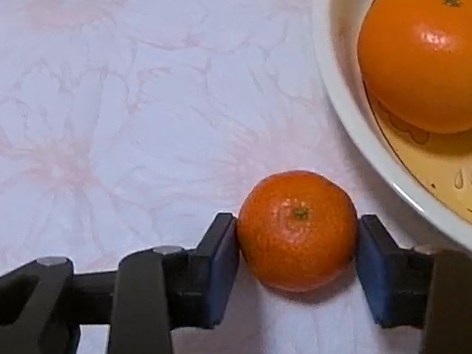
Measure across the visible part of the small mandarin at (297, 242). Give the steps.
True size ≈ 3.3 cm
Opposite edges: (297, 170), (297, 293)
Apparent size = 293 − 170 = 123 px
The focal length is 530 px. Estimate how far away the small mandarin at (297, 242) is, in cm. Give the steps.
Depth = focal length × true size ÷ apparent size = 530 × 3.3 ÷ 123 = 14.2 cm
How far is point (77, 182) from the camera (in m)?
0.183
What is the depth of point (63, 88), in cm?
20.7
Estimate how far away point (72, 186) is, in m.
0.182
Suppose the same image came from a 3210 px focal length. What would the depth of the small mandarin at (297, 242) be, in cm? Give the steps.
Depth = focal length × true size ÷ apparent size = 3210 × 3.3 ÷ 123 = 86.1 cm
